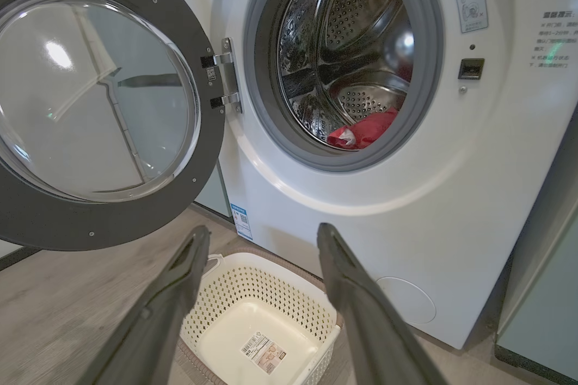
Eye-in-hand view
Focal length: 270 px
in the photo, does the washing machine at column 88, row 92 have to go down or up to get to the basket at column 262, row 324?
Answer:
Down
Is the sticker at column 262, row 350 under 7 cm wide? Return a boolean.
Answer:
True
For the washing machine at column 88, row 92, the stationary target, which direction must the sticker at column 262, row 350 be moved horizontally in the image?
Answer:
Left
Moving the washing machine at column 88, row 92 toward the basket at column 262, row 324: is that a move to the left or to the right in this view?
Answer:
Right
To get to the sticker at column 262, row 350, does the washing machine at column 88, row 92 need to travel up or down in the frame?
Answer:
Down
